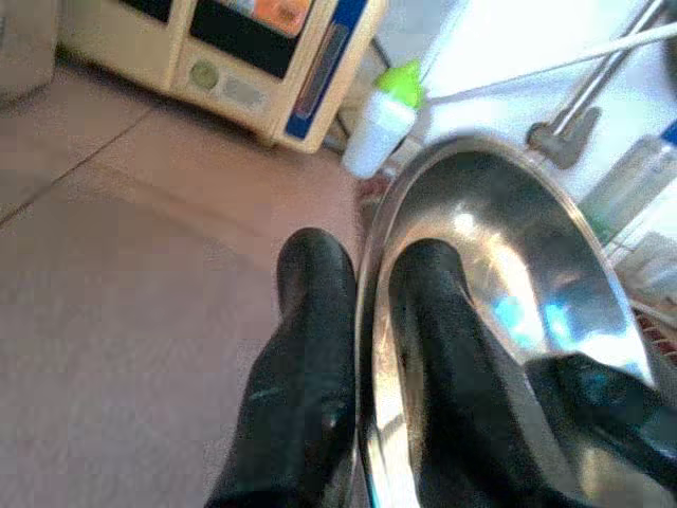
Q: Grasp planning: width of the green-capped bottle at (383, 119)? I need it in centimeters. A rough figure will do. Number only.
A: 5
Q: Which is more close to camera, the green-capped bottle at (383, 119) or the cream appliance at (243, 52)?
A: cream appliance
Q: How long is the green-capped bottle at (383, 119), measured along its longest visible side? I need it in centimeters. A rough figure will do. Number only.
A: 12
